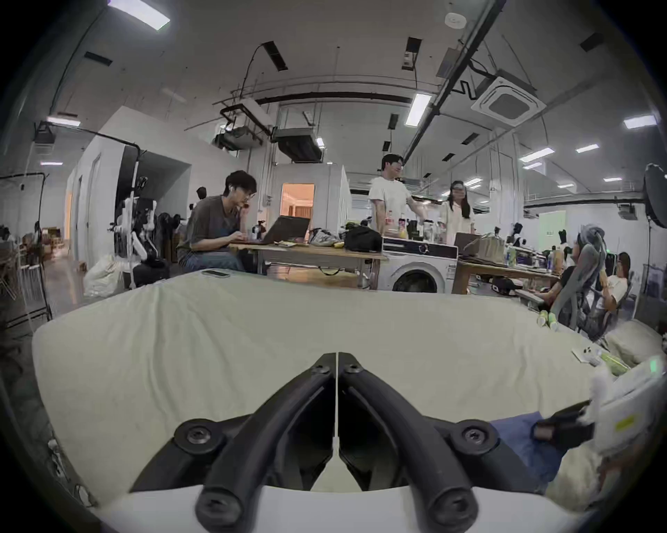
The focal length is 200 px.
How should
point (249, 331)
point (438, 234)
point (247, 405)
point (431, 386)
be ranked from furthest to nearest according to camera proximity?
point (438, 234) > point (249, 331) > point (431, 386) > point (247, 405)

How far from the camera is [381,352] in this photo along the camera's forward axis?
43.3cm

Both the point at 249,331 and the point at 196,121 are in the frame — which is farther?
the point at 196,121

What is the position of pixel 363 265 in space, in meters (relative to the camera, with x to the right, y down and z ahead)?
(0.211, -0.014, 1.389)

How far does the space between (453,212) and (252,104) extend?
4063 millimetres

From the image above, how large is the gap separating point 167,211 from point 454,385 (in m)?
5.82

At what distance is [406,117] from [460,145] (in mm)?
5081

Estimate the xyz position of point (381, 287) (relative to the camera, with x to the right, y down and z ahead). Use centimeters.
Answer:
(33.8, 14.4, 136.9)

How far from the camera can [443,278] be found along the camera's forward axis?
1301 millimetres

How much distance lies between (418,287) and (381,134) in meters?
7.71

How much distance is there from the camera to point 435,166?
24.296ft

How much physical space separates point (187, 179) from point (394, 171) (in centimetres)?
461.1

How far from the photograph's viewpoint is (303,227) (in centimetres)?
156.7

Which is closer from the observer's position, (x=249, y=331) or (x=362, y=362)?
(x=362, y=362)

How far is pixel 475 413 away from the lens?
0.724 ft

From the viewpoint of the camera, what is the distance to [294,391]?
0.07 meters

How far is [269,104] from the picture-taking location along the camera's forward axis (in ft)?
15.12

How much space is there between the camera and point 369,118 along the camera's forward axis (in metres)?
5.61

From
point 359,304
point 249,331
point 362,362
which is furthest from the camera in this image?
point 359,304

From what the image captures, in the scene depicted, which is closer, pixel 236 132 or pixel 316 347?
pixel 316 347

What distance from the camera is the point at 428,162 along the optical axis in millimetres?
7386

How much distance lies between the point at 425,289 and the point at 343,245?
0.69 meters

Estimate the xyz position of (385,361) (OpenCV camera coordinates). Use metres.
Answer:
(0.114, 0.210, 0.399)
